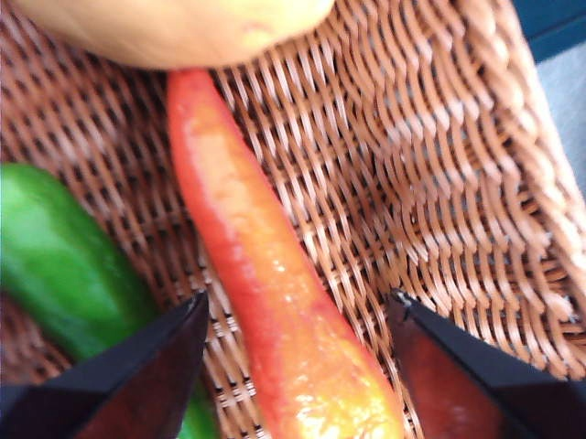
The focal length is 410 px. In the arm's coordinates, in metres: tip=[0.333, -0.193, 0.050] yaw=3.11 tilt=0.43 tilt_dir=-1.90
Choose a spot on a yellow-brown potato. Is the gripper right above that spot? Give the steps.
Yellow-brown potato: pixel (151, 34)
Where the gripper would land: (299, 303)
Offset right in the picture ≈ -0.042 m
Offset up in the picture ≈ 0.076 m
Picture right, in the arm's axes = (cos(yaw), sin(yaw)) = (cos(3.11), sin(3.11)) = (-1.000, 0.032)
Picture up, in the arm's axes = (-sin(yaw), cos(yaw)) = (-0.032, -1.000)
Move = offset right × picture right + offset up × picture up = -0.042 × (-1.000, 0.032) + 0.076 × (-0.032, -1.000) = (0.040, -0.077) m
Goal = tip + move = (0.333, -0.193) + (0.040, -0.077) = (0.373, -0.270) m
Distance to move = √(0.040² + (-0.077)²) = 0.087 m
Lined up (within 0.02 m)? 0.087 ≥ 0.02, so no
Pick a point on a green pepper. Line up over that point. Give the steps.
Green pepper: pixel (66, 273)
Where the gripper would land: (299, 303)
Offset right in the picture ≈ -0.068 m
Offset up in the picture ≈ 0.011 m
Picture right, in the arm's axes = (cos(yaw), sin(yaw)) = (cos(3.11), sin(3.11)) = (-1.000, 0.032)
Picture up, in the arm's axes = (-sin(yaw), cos(yaw)) = (-0.032, -1.000)
Move = offset right × picture right + offset up × picture up = -0.068 × (-1.000, 0.032) + 0.011 × (-0.032, -1.000) = (0.068, -0.013) m
Goal = tip + move = (0.333, -0.193) + (0.068, -0.013) = (0.401, -0.206) m
Distance to move = √(0.068² + (-0.013)²) = 0.069 m
Lined up before moving (within 0.02 m)? 0.069 ≥ 0.02, so no
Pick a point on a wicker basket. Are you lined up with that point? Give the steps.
Wicker basket: pixel (397, 127)
Where the gripper would land: (299, 303)
Offset right in the picture ≈ 0.037 m
Offset up in the picture ≈ 0.060 m
Picture right, in the arm's axes = (cos(yaw), sin(yaw)) = (cos(3.11), sin(3.11)) = (-1.000, 0.032)
Picture up, in the arm's axes = (-sin(yaw), cos(yaw)) = (-0.032, -1.000)
Move = offset right × picture right + offset up × picture up = 0.037 × (-1.000, 0.032) + 0.060 × (-0.032, -1.000) = (-0.039, -0.059) m
Goal = tip + move = (0.333, -0.193) + (-0.039, -0.059) = (0.294, -0.252) m
Distance to move = √((-0.039)² + (-0.059)²) = 0.071 m
Lined up (within 0.02 m)? 0.071 ≥ 0.02, so no
